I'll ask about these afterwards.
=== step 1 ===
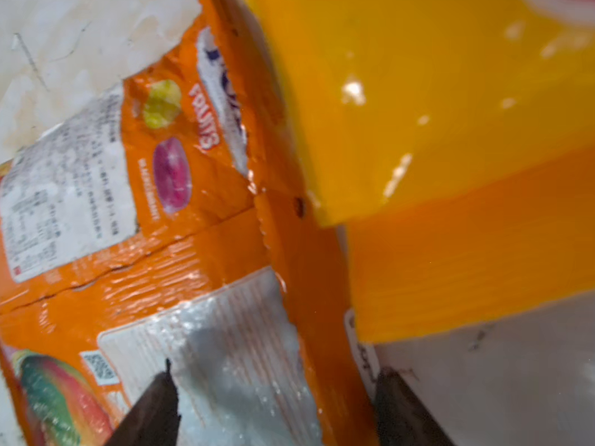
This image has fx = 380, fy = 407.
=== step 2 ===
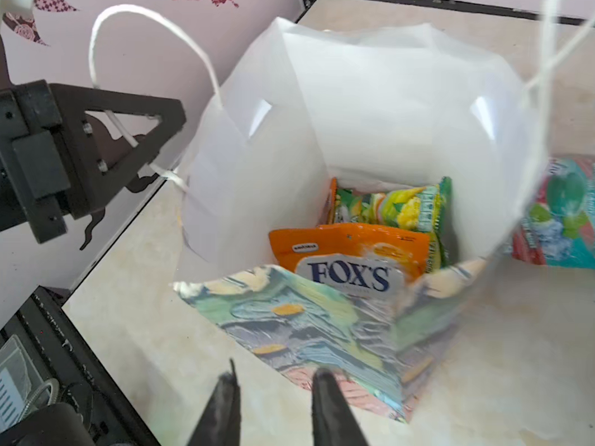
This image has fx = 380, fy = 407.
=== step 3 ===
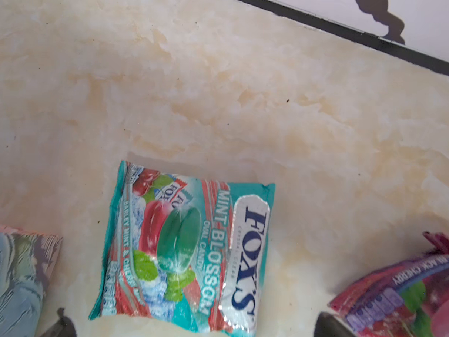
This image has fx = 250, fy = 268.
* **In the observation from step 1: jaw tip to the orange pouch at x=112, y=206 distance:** 61mm.
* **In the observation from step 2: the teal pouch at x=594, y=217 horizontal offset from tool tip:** Right by 300mm.
